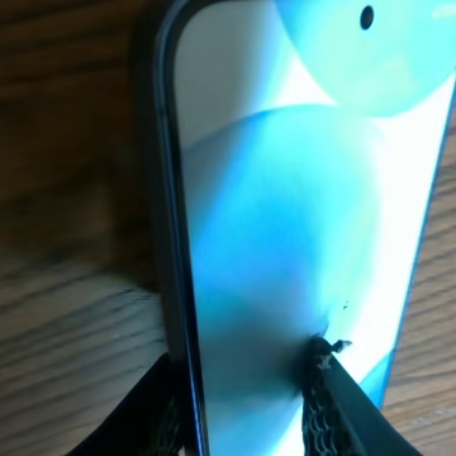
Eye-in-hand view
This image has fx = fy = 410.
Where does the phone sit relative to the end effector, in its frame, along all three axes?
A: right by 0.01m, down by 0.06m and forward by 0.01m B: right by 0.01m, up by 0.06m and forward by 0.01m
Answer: B
